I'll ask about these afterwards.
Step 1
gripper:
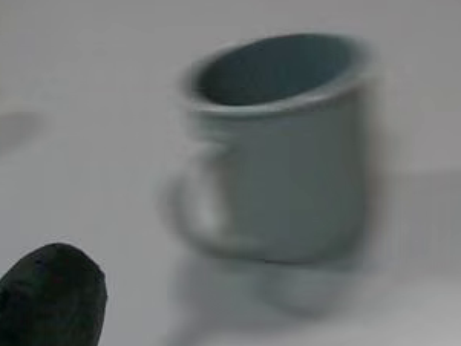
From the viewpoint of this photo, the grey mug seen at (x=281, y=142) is 24.2 cm away.
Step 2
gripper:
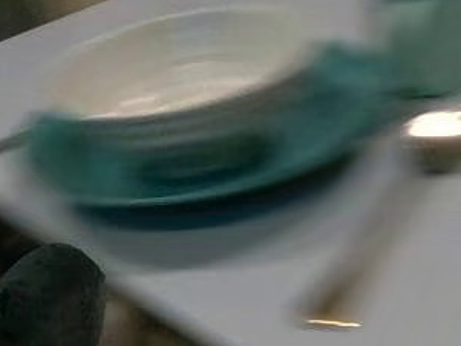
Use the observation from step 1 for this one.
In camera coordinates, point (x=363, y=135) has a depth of 27.0 cm.
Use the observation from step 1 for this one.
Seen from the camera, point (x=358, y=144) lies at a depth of 26.6 cm.
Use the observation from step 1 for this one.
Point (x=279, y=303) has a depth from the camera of 25.9 cm.
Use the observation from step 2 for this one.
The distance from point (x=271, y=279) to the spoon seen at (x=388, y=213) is 7.0 cm.
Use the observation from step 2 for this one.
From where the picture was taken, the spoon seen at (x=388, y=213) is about 30.3 cm away.
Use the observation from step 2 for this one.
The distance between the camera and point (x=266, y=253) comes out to 29.7 cm.
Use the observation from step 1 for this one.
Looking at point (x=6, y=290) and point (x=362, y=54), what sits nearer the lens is point (x=6, y=290).
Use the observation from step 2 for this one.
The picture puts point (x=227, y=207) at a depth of 33.5 cm.
